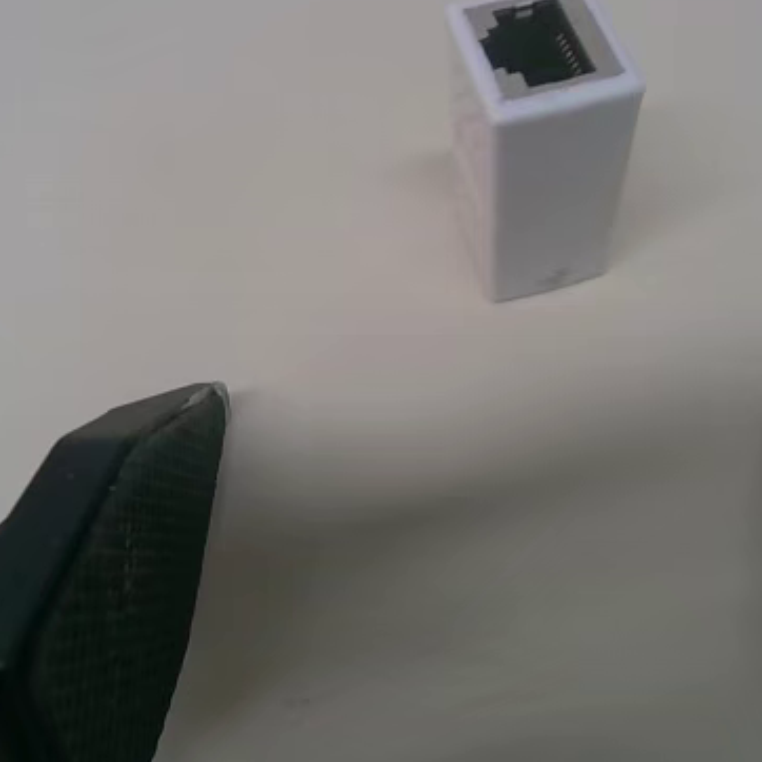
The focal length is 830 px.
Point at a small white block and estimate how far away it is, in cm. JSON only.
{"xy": [550, 91], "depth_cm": 8.4}
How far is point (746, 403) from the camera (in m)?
0.102
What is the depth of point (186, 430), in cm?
8.5
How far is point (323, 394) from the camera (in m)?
0.103
